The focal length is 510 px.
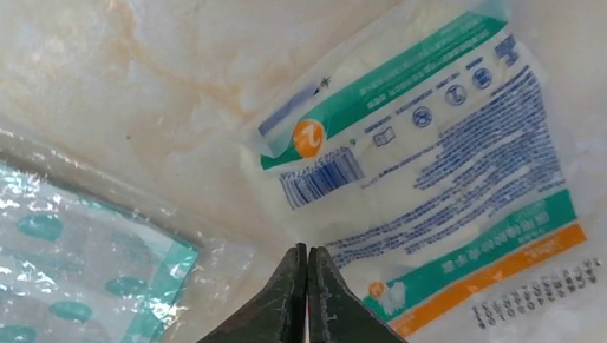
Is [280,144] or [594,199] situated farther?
[594,199]

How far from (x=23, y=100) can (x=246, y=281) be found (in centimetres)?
8.4

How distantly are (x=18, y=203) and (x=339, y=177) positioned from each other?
0.093 meters

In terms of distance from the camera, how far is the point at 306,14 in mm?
139

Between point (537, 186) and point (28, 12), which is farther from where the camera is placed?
point (537, 186)

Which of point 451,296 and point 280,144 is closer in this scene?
point 280,144

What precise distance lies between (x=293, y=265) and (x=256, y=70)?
5.6 cm

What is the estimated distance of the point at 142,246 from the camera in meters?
0.156

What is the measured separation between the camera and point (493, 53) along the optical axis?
142 millimetres

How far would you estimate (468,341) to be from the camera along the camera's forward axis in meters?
0.183

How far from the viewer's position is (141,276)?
6.25 inches

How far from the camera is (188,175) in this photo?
0.501 feet

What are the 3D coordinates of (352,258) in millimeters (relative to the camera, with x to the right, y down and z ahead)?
(16, 28, 163)

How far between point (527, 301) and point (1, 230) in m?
0.173

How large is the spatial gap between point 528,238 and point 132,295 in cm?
13.0

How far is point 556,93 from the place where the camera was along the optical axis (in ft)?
0.500

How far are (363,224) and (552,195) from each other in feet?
0.209

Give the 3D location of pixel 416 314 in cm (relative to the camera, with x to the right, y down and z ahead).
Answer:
(3.9, 5.0, 17.4)

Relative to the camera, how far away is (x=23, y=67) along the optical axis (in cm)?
13.9

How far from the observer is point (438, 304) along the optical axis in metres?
0.174

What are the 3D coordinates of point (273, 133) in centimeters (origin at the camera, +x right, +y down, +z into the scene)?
(-0.8, -1.1, 14.6)
